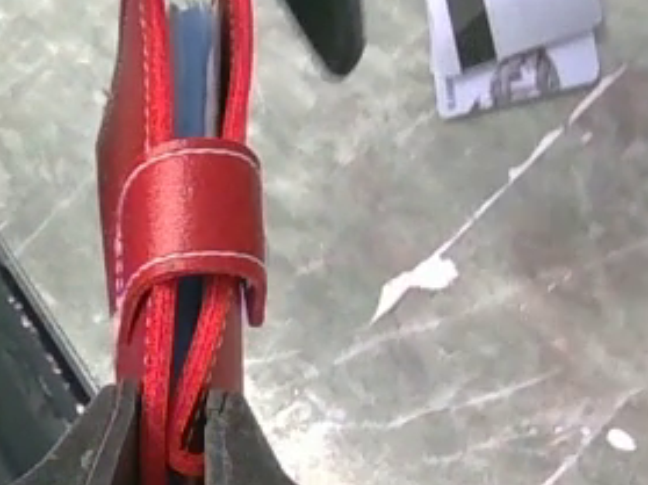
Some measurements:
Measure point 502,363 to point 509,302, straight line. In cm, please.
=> Approximately 2.0 cm
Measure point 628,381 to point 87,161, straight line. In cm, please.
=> Approximately 24.1 cm
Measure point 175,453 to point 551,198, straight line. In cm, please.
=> Approximately 24.4 cm
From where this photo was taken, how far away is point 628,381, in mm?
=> Approximately 312 mm
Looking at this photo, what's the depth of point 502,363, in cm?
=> Approximately 33.0 cm
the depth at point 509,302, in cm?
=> Approximately 33.4 cm
